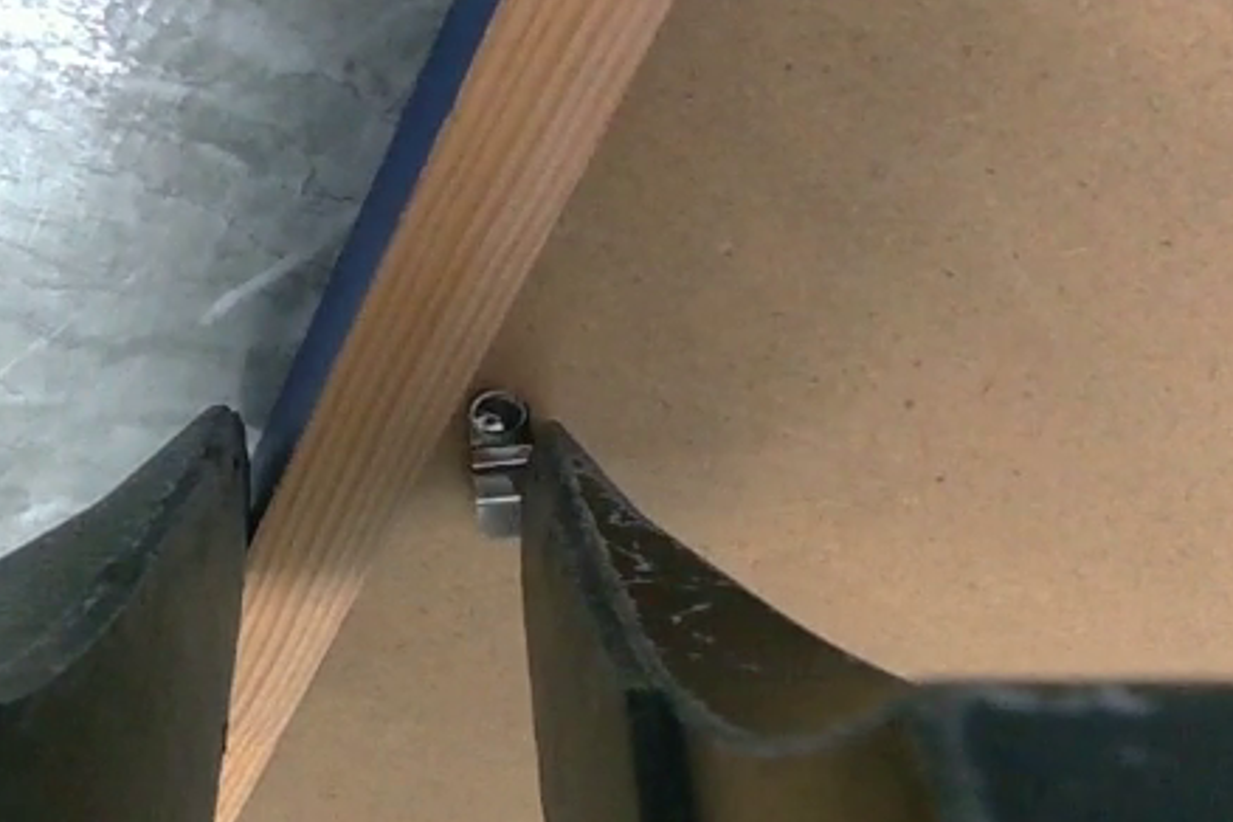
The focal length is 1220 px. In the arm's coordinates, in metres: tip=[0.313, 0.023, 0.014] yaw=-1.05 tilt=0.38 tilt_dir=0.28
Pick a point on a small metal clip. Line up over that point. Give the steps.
Small metal clip: at (499, 415)
Where the gripper would land: (391, 439)
Offset right in the picture: about 0.014 m
Offset up in the picture: about 0.001 m
Picture right, in the arm's axes = (cos(yaw), sin(yaw)) = (cos(-1.05), sin(-1.05)) = (0.498, -0.867)
Picture up, in the arm's axes = (-sin(yaw), cos(yaw)) = (0.867, 0.498)
Move = offset right * picture right + offset up * picture up = 0.014 * (0.498, -0.867) + 0.001 * (0.867, 0.498) = (0.008, -0.012) m
Target = tip + move = (0.313, 0.023) + (0.008, -0.012) = (0.321, 0.011) m
Length of the move = sqrt(0.008^2 + (-0.012)^2) = 0.014 m
Already lined up (within 0.02 m)? 0.014 < 0.02, so yes
